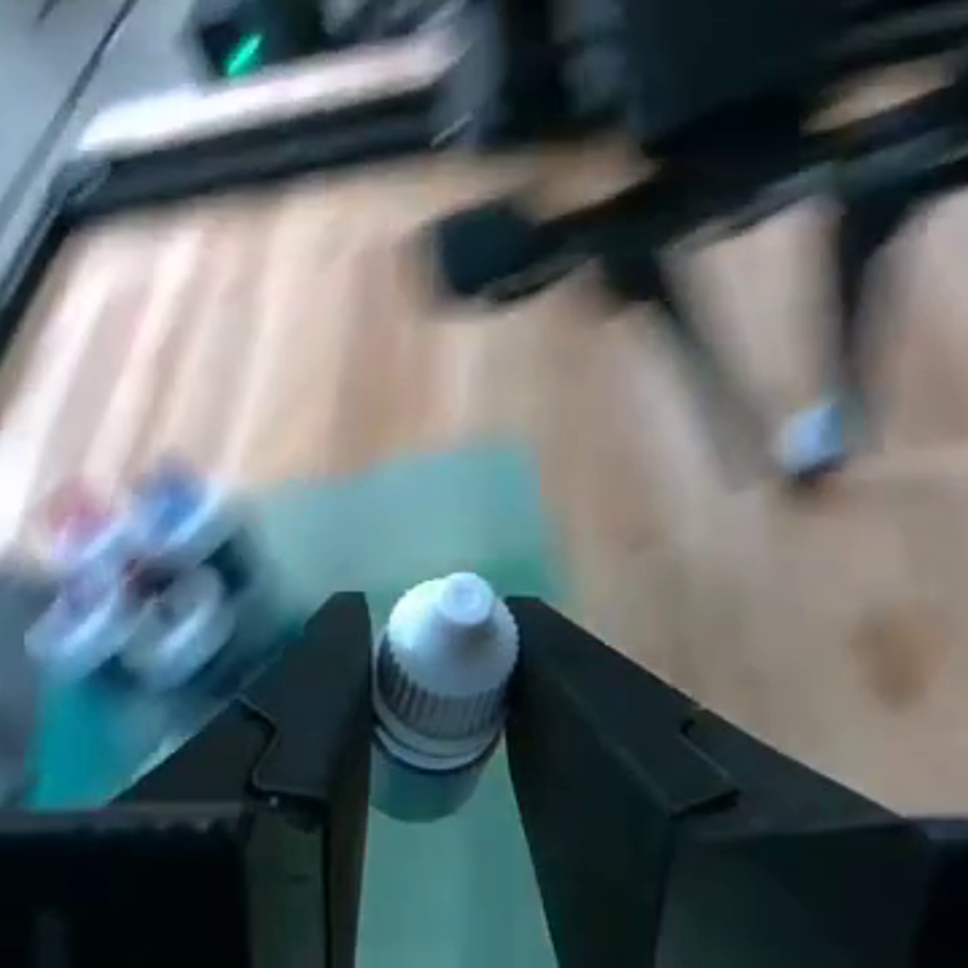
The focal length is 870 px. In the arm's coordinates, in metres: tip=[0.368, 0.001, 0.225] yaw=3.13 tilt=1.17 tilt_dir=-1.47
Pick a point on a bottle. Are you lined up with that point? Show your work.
Bottle: pixel (445, 670)
Where the gripper would land if it went straight down: (454, 644)
Error right in the picture ≈ 0.000 m
Error up in the picture ≈ -0.012 m
Picture right, in the arm's axes = (cos(yaw), sin(yaw)) = (cos(3.13), sin(3.13)) = (-1.000, 0.012)
Picture up, in the arm's axes = (-sin(yaw), cos(yaw)) = (-0.012, -1.000)
Move = error right · picture right + error up · picture up = 0.000 · (-1.000, 0.012) + (-0.012) · (-0.012, -1.000) = (0.000, 0.012) m
Target = tip + move = (0.368, 0.001) + (0.000, 0.012) = (0.368, 0.013) m
Distance to move = √(0.000² + 0.012²) = 0.012 m
Lined up (within 0.02 m)? 0.012 < 0.02, so yes
